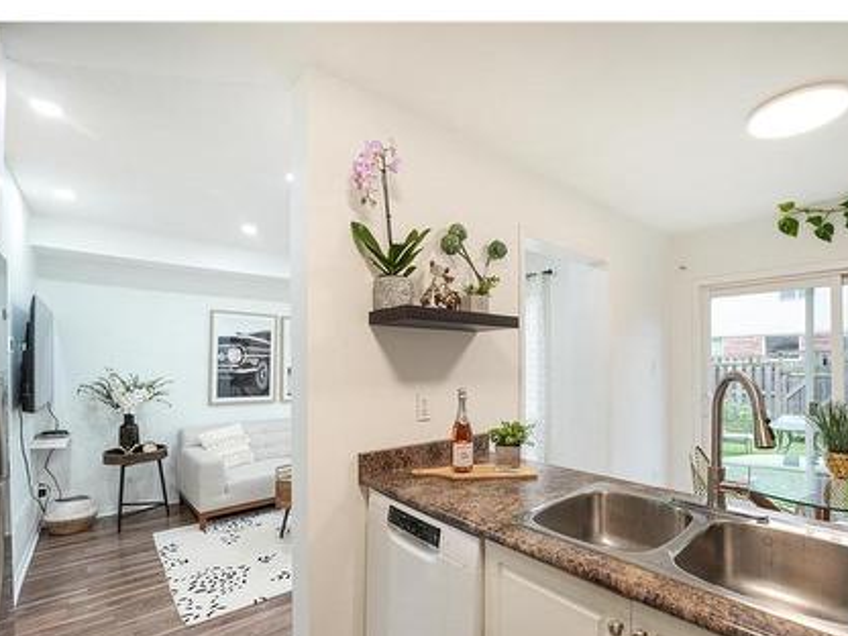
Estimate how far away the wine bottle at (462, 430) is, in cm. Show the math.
Edges: (462, 388), (462, 473)
Actual span ≈ 32.8 cm
Span in the image = 473 - 388 = 85 px
Focal length ≈ 430 px
Distance from the camera = focal length × actual span / span in the image = 430 × 32.8 / 85 = 165.9 cm
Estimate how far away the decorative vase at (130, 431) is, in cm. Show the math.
Edges: (128, 412), (130, 450)
Actual span ≈ 32.7 cm
Span in the image = √((130 - 128)² + (450 - 412)²) = 38 px
Distance from the camera = focal length × actual span / span in the image = 430 × 32.7 / 38 = 370.0 cm
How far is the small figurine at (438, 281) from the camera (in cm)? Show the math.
Edges: (433, 259), (432, 308)
Actual span ≈ 20.1 cm
Span in the image = √((433 - 432)² + (308 - 259)²) = 49 px
Distance from the camera = focal length × actual span / span in the image = 430 × 20.1 / 49 = 176.4 cm
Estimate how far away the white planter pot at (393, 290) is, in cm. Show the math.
Edges: (372, 292), (413, 292)
Actual span ≈ 15.4 cm
Span in the image = 413 - 372 = 41 px
Distance from the camera = focal length × actual span / span in the image = 430 × 15.4 / 41 = 161.5 cm
